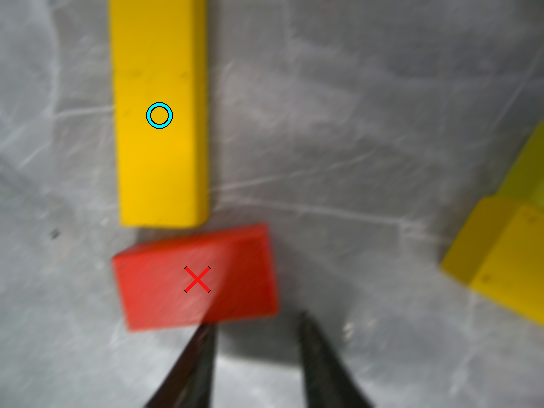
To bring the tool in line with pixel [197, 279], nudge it left.
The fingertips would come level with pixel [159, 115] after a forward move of 2 cm.
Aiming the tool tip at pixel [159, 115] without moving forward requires 3 cm left and 8 cm up.
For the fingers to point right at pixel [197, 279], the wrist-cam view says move up.
